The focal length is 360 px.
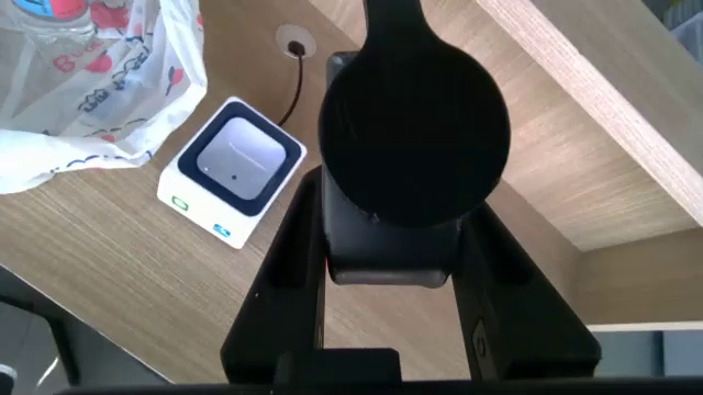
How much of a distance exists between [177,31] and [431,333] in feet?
1.39

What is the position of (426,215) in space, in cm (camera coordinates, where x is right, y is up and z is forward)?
(1.4, -0.4, 6.5)

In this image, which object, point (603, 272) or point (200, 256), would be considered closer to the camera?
point (200, 256)

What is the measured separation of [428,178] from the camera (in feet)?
0.21

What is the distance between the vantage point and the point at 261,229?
0.39 meters

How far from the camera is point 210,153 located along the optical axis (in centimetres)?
33.2

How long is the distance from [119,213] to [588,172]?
0.55m

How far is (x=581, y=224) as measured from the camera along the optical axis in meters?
0.53

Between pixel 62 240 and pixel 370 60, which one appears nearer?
pixel 370 60

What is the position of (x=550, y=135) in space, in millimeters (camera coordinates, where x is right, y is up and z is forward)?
(261, 77, 461)

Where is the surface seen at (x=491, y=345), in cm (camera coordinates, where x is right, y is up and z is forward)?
(3.0, -3.2, 7.5)

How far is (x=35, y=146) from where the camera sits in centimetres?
25.3

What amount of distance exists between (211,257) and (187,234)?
1.30 inches

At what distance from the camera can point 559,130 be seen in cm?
45.1

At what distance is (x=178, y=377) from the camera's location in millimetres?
307

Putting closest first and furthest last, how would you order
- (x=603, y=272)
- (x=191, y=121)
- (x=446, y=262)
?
1. (x=446, y=262)
2. (x=191, y=121)
3. (x=603, y=272)

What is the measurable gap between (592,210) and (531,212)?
0.08 m

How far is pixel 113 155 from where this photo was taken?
29.1cm

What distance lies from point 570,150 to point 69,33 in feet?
1.94

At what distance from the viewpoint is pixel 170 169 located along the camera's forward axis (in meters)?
0.32

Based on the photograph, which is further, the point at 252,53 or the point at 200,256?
the point at 252,53

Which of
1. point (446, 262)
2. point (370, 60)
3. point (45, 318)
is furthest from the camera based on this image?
point (45, 318)

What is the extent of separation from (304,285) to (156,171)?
0.34m
